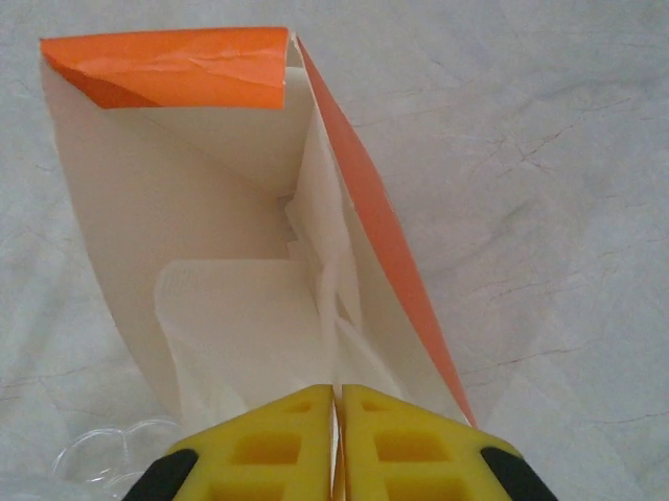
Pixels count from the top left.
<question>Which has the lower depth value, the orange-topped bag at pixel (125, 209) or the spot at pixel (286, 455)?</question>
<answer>Going with the spot at pixel (286, 455).</answer>
